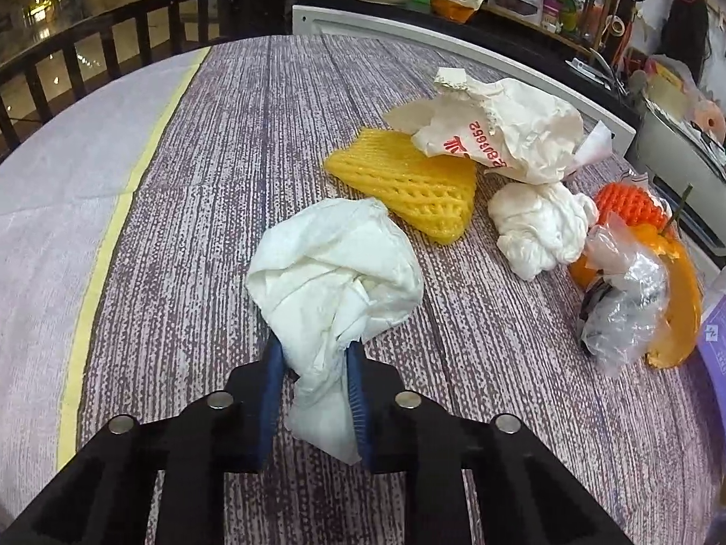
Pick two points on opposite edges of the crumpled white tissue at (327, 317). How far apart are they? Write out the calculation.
Real span ~ 5.6 cm
Endpoints: (245, 285), (375, 337)
Span in the image = sqrt((375 - 245)**2 + (337 - 285)**2) = 140 px
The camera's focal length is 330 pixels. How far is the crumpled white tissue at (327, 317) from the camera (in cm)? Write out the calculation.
Depth = focal length * real span / span in the image = 330 * 5.6 / 140 = 13.2 cm
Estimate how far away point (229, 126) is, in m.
0.241
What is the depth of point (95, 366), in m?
0.121
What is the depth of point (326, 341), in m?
0.112
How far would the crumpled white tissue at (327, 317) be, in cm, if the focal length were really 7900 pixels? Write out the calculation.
Depth = focal length * real span / span in the image = 7900 * 5.6 / 140 = 316.0 cm
